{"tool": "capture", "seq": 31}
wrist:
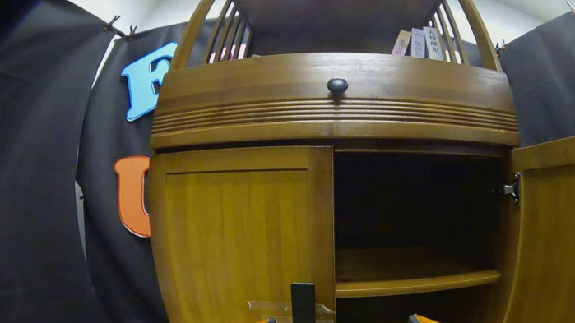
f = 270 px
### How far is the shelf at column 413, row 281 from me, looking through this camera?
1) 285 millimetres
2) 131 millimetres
1

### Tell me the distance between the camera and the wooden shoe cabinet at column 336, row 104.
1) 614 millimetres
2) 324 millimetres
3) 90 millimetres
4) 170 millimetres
2

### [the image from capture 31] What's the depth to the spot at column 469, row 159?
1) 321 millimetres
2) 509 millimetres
1

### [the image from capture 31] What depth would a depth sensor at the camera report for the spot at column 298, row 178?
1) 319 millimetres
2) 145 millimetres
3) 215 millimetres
1

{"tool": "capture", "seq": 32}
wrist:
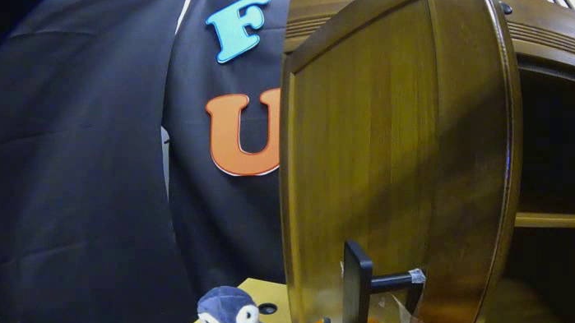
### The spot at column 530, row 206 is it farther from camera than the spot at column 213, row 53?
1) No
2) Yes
1

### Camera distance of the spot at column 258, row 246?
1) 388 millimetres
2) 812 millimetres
2

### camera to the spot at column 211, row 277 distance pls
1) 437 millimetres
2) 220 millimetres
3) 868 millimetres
3

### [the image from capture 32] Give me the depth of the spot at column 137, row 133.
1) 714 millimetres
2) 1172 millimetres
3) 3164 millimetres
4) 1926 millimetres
1

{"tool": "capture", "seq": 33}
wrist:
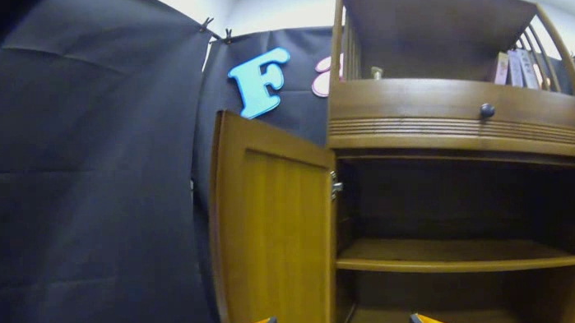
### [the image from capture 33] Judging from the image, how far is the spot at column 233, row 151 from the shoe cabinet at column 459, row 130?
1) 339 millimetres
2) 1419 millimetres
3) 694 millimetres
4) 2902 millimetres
1

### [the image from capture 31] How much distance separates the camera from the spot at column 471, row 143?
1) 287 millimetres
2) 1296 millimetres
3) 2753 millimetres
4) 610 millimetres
1

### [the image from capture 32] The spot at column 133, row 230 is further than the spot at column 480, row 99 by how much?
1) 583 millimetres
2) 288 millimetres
1

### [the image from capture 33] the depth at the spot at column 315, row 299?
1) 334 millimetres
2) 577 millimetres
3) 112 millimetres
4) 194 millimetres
1

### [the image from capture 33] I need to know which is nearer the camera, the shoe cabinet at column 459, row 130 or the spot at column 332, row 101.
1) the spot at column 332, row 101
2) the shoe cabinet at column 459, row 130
2

